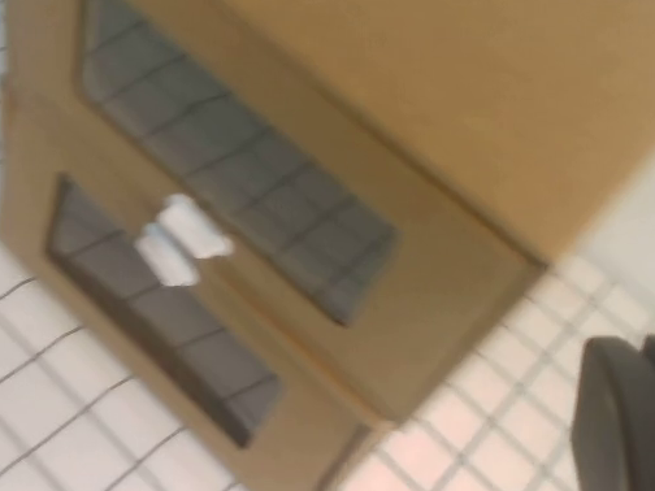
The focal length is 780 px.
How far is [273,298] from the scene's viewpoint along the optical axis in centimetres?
38.7

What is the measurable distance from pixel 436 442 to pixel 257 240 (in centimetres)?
24.8

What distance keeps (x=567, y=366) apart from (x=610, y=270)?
0.120 meters

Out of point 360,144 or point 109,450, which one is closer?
point 360,144

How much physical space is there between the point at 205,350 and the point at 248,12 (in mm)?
229

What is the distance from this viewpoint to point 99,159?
1.374ft

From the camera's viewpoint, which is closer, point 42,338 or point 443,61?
point 443,61

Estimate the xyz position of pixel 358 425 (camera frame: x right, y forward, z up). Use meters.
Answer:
(0.015, 0.385, -0.088)

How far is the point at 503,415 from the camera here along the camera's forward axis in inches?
22.92

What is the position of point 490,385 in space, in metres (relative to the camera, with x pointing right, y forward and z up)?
(0.124, 0.596, -0.106)

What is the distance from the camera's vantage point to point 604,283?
0.695 meters

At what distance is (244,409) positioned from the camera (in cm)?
45.8

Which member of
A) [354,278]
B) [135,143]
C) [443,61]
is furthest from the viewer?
[135,143]

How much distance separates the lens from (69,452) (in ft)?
1.575

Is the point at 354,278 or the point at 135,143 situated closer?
the point at 354,278

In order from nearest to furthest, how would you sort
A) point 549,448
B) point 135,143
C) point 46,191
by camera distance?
point 135,143 < point 46,191 < point 549,448

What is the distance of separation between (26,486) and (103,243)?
14.7cm

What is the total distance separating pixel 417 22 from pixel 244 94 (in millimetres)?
81

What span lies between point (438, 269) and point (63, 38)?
0.711ft

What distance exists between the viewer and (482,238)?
28.5 centimetres

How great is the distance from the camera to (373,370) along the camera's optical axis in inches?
14.32

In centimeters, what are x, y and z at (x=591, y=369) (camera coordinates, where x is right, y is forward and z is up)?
(3.6, 10.7, -1.7)

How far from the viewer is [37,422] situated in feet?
1.592
